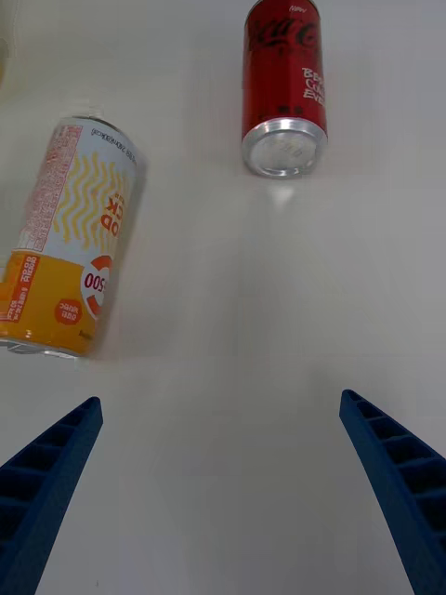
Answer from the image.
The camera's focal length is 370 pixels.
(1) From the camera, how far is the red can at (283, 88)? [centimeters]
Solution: roughly 20.8 cm
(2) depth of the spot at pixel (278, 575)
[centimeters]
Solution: roughly 18.4 cm
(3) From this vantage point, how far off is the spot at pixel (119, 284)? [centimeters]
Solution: roughly 23.0 cm
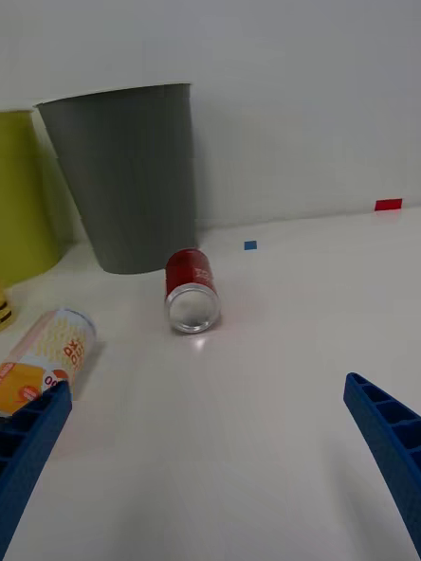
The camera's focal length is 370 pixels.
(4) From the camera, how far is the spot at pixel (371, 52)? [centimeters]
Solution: roughly 53.4 cm
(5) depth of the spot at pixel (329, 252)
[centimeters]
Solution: roughly 50.3 cm
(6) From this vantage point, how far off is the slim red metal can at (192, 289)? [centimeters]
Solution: roughly 34.0 cm
